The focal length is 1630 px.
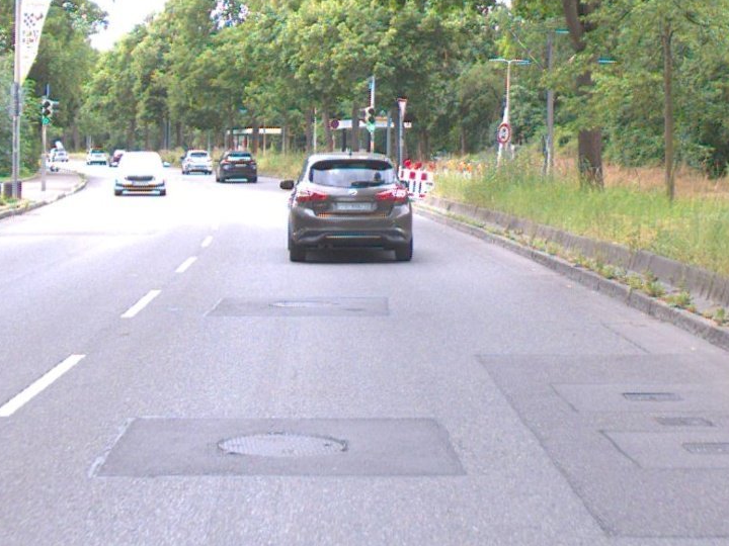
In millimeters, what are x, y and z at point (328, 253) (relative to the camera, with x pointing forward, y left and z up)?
(22705, 492, 264)

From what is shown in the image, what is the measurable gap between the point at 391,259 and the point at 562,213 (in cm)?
311

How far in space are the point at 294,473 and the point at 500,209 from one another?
24258 millimetres

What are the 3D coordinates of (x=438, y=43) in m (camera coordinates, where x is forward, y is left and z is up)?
(63.95, -2.93, 8.61)

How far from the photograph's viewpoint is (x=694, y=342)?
44.4 feet

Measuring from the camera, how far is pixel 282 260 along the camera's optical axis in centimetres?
2417

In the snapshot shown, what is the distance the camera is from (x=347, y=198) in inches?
885

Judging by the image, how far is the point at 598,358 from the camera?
12481 mm

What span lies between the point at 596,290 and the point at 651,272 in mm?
1578

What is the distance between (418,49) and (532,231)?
36.1m

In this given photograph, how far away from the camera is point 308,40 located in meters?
62.6

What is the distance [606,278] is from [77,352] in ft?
24.5

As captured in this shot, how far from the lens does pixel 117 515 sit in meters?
7.11

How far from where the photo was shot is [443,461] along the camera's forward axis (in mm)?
8278

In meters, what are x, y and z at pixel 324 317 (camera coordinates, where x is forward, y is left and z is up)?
(15.40, 0.37, -0.40)

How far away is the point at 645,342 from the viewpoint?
13.6 m

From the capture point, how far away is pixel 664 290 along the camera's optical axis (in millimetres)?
16296
